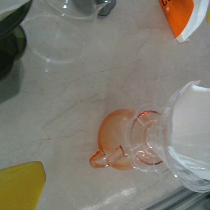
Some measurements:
Q: Hey, is the hand aimed at the dripper at (144, 142) to within about 3 cm? Format: JSON
A: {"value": false}
Q: What lateral offset separates the filter at (201, 127) from the gripper's fingertips? In cm, please. Format: JSON Positive means right.
A: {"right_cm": 8.0}
Q: How much more must the gripper move forward for its fingers to be level with the dripper at (144, 142)? In cm, please. Format: JSON
A: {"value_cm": 11.2}
